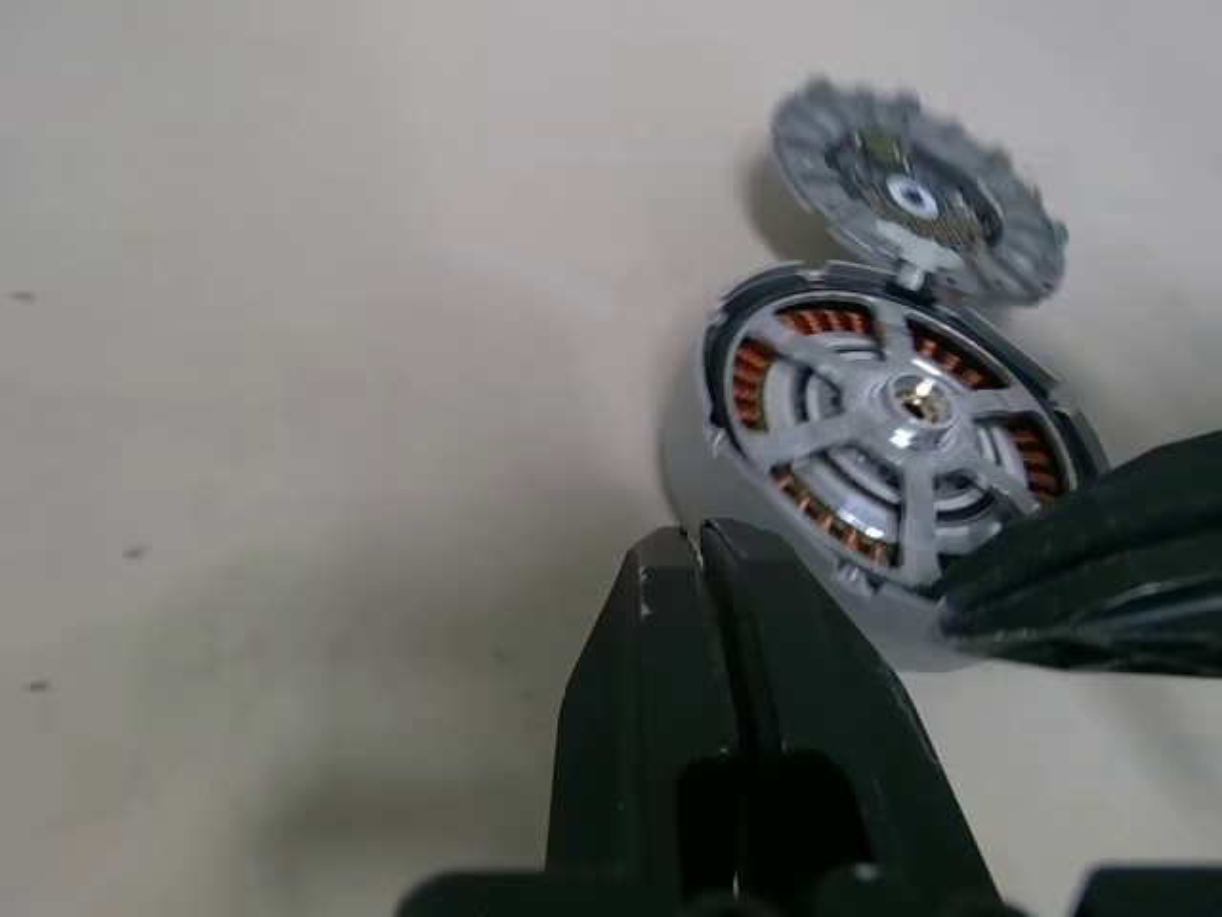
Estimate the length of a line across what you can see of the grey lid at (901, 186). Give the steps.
Real size ≈ 9.1 cm
Edge pixels: (778, 109), (1058, 284)
Size in pixels = √((1058 - 778)² + (284 - 109)²) = 330 px
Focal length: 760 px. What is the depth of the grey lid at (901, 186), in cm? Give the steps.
Distance from the camera = focal length · real size / size in pixels = 760 · 9.1 / 330 = 21.0 cm
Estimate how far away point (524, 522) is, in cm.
14.5
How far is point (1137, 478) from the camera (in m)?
0.113
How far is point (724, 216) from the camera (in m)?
0.212
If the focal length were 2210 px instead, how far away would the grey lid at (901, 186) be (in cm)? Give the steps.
Distance from the camera = focal length · real size / size in pixels = 2210 · 9.1 / 330 = 60.9 cm
